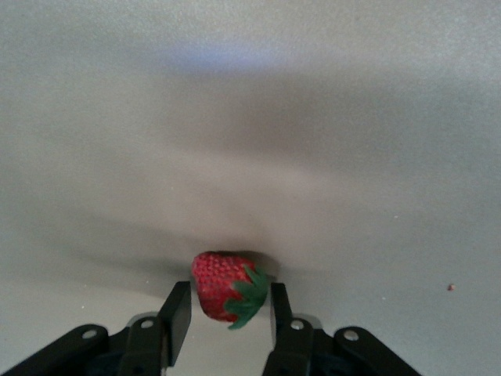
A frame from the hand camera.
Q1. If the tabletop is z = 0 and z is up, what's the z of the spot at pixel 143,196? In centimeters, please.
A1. 0.0 cm

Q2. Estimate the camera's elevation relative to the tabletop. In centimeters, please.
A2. 12.3 cm

